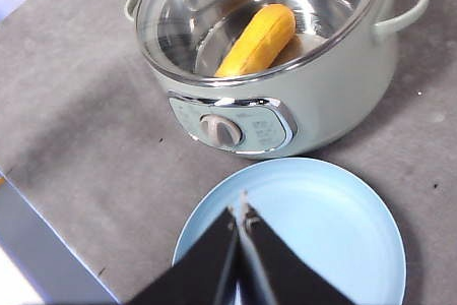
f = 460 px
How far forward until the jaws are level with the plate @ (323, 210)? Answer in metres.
That'd be 0.246 m.
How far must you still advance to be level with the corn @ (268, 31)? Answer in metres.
0.351 m ahead.
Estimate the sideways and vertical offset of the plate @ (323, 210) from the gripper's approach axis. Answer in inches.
Shift 3.0 in to the right and 5.8 in down.
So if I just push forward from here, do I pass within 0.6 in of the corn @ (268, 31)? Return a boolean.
False
